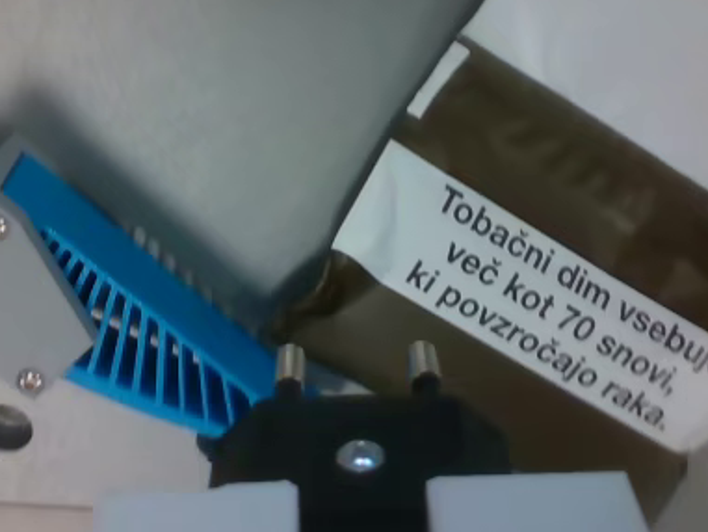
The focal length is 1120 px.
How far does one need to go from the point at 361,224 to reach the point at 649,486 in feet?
0.42

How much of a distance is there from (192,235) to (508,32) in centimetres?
11.0

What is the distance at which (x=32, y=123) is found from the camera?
31.6cm

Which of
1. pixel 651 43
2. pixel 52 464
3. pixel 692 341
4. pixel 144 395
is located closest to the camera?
pixel 651 43

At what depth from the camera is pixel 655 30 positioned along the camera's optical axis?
29.3cm

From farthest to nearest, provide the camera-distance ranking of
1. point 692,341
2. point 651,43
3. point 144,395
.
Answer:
1. point 692,341
2. point 144,395
3. point 651,43

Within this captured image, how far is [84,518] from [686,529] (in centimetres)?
20.2

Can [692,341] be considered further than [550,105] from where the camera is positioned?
Yes

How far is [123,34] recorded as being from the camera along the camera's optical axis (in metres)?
0.30

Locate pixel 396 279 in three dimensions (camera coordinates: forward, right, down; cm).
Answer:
(32.6, 1.2, 0.4)

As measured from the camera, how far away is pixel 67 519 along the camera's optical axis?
15.08 inches

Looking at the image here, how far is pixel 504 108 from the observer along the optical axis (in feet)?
1.01

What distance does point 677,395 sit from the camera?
13.60 inches

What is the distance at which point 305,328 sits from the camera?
0.34 meters

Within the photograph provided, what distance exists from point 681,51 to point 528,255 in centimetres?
7.1

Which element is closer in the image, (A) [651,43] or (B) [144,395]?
(A) [651,43]

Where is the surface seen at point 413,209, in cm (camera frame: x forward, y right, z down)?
(32.0, 1.7, -1.6)

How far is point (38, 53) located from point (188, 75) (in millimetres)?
41

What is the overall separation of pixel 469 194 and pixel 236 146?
68 millimetres

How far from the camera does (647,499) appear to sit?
0.36m

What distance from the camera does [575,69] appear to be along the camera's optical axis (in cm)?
30.0

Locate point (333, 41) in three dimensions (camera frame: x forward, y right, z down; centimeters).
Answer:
(30.6, -0.6, -6.1)

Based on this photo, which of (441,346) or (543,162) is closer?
(543,162)
